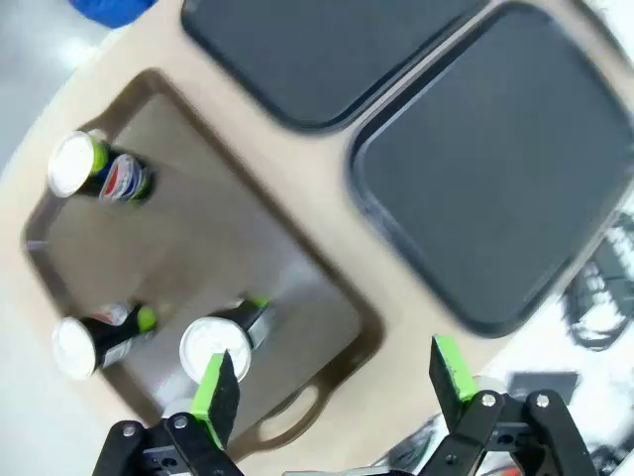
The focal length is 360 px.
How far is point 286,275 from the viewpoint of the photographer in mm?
350

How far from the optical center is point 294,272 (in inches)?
13.77

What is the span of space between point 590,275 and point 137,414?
0.669 meters

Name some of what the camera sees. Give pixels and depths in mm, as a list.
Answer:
- cans [222, 336]: 234 mm

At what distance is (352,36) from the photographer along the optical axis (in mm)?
334

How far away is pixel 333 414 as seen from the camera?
0.351m

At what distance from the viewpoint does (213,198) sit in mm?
353

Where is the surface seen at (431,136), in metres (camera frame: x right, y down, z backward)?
(0.114, -0.105, -0.334)

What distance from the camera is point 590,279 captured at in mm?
456

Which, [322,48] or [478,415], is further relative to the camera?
[322,48]

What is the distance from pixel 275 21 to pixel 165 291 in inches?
12.41

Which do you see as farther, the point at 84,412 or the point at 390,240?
the point at 84,412

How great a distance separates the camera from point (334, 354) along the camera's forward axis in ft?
1.148

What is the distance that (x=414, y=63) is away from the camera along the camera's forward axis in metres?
0.331

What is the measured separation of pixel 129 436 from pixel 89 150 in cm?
23.5

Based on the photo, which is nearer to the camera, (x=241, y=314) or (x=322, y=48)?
(x=241, y=314)

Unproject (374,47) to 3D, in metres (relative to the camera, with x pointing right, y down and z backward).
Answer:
(0.060, -0.203, -0.332)

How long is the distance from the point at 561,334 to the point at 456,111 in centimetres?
41.0
